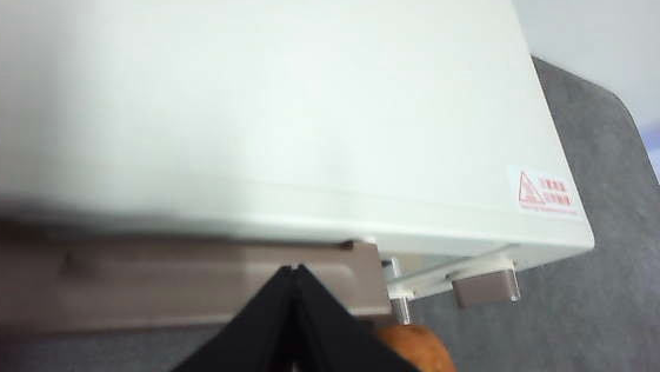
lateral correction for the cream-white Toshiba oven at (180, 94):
left
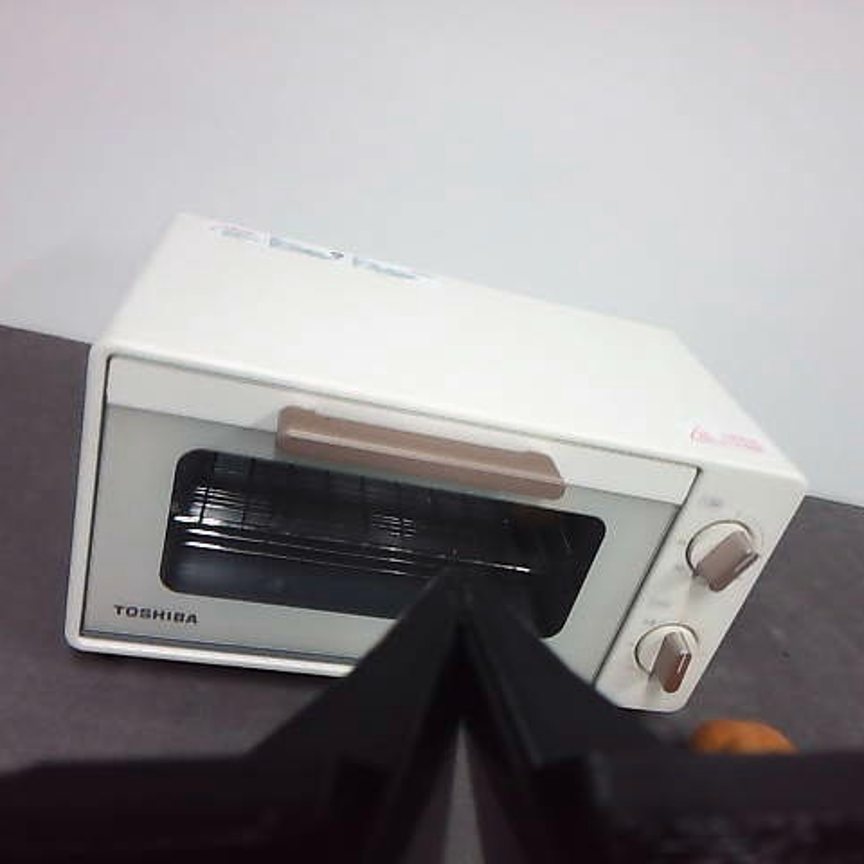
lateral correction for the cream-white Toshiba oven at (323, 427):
left
